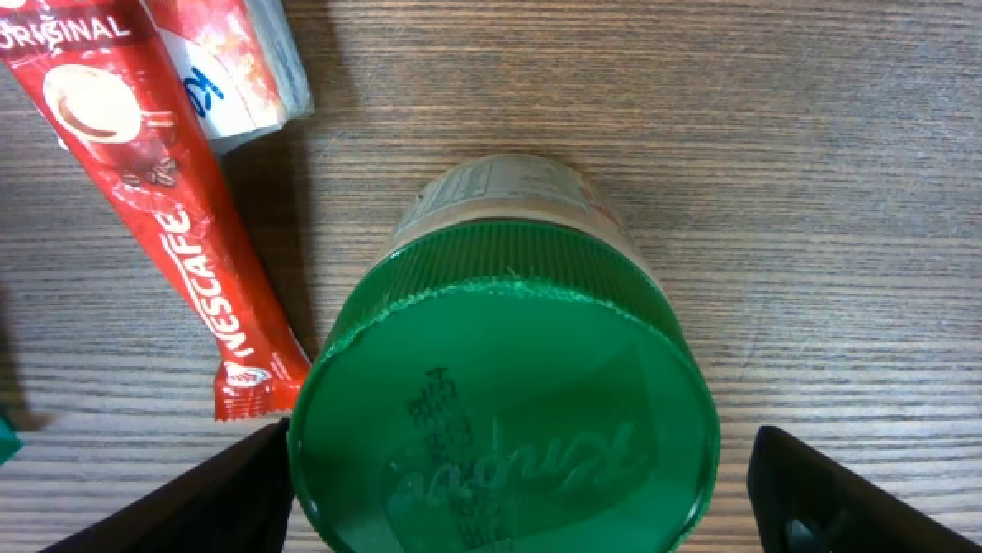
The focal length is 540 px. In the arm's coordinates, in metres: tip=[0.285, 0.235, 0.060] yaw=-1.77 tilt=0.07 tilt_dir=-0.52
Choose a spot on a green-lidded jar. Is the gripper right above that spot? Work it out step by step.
Green-lidded jar: pixel (504, 430)
Where the gripper would land: (521, 451)
Error right in the image ≈ -0.003 m
Error up in the image ≈ 0.015 m
Image right, in the arm's axes = (cos(yaw), sin(yaw)) = (cos(-1.77), sin(-1.77)) = (-0.198, -0.980)
Image up, in the arm's axes = (-sin(yaw), cos(yaw)) = (0.980, -0.198)
Move = error right × image right + error up × image up = -0.003 × (-0.198, -0.980) + 0.015 × (0.980, -0.198) = (0.015, 0.000) m
Target = tip + move = (0.285, 0.235) + (0.015, 0.000) = (0.300, 0.235) m
Distance to move = √(0.015² + 0.000²) = 0.015 m
Lined up (within 0.02 m)? 0.015 < 0.02, so yes
